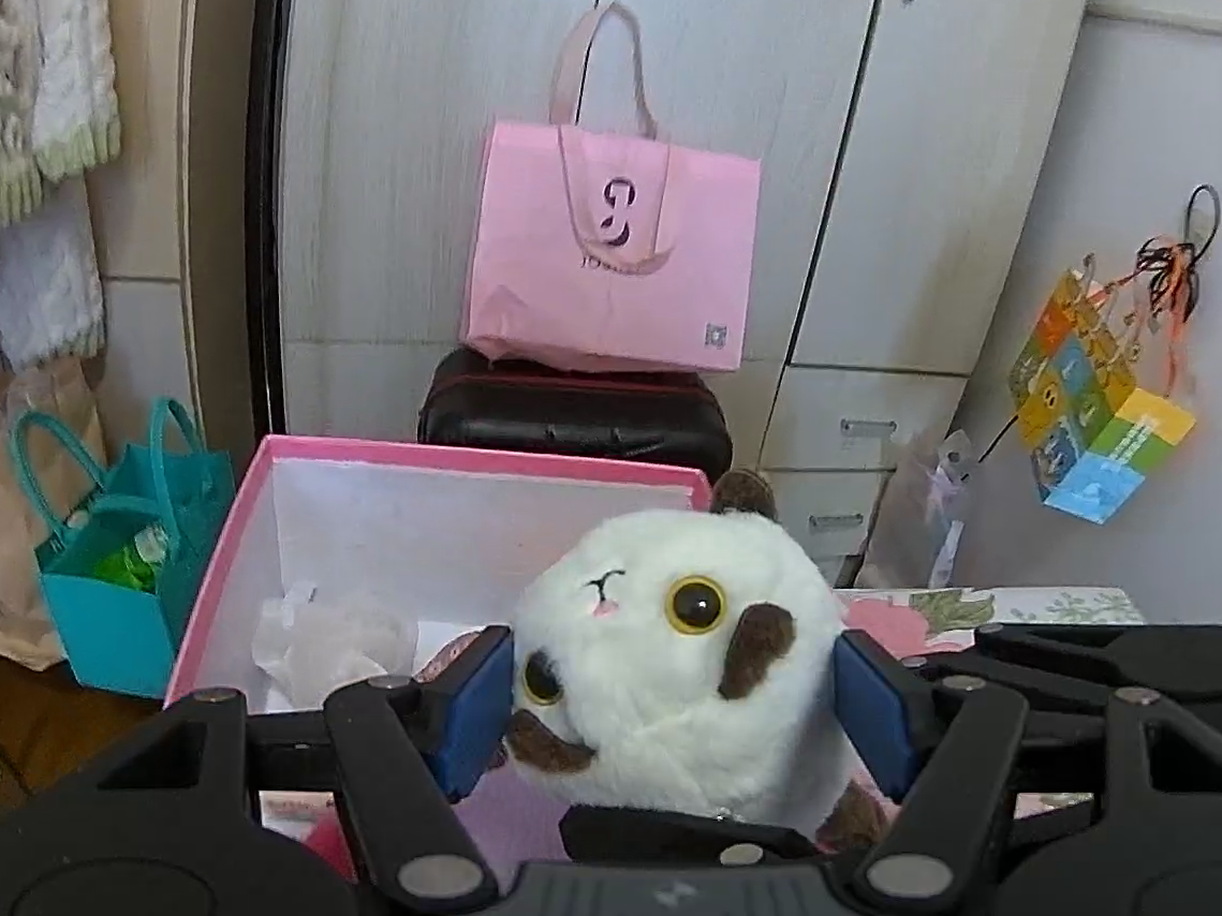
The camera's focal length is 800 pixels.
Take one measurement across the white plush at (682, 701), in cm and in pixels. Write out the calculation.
Actual size: about 5.5 cm
Edge pixels: (678, 811), (690, 512)
Size in the image = sqrt((690 - 678)^2 + (811 - 512)^2) = 299 px
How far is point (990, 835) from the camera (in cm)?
6.6
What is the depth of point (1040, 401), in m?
0.954
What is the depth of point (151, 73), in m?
0.782
